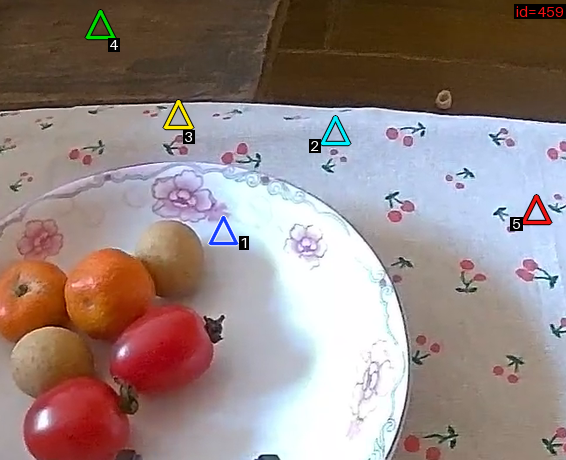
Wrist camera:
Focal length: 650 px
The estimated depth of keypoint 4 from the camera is 42.1 centimeters.
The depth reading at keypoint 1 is 26.1 centimeters.
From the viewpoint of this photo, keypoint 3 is 33.3 centimeters away.
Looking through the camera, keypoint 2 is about 31.6 centimeters away.
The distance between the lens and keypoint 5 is 28.2 centimeters.
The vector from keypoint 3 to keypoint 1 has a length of 9.9 centimeters.
